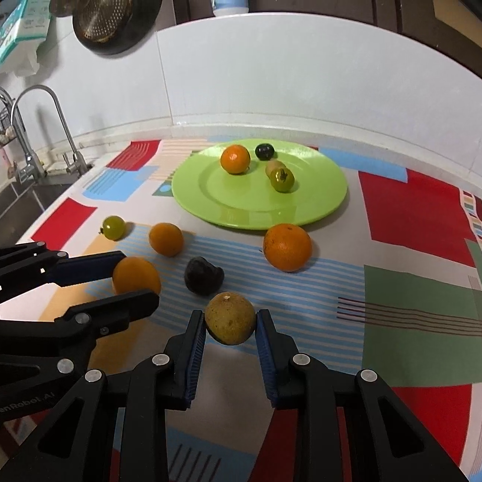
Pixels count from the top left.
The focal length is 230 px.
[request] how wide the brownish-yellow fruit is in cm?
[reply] about 2.6 cm
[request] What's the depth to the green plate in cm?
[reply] about 22.0 cm
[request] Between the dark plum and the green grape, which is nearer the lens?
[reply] the dark plum
